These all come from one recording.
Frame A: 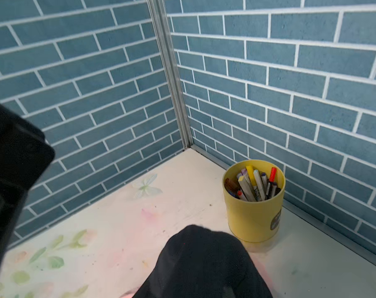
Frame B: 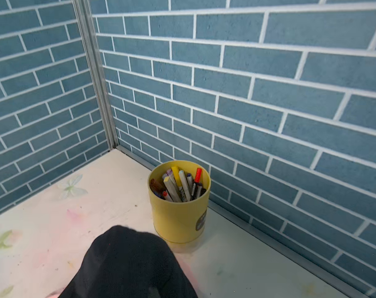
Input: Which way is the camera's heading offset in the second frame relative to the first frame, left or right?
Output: Right.
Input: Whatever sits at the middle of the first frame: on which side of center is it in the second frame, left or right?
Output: Left.
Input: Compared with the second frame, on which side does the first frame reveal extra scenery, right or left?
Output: Left.
